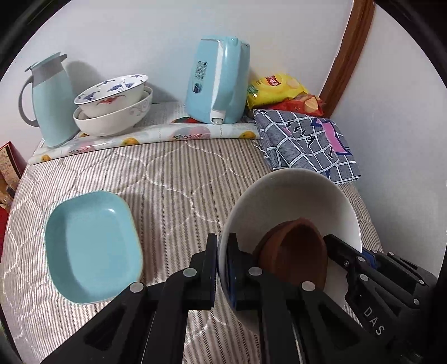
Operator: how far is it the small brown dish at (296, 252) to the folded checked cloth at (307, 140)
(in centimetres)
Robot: 30.4
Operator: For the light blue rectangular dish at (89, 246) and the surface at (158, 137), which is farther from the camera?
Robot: surface at (158, 137)
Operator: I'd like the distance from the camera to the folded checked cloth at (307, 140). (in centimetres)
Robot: 34.0
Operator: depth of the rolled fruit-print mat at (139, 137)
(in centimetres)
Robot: 29.9
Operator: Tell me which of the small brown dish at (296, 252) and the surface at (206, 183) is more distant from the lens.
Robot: surface at (206, 183)
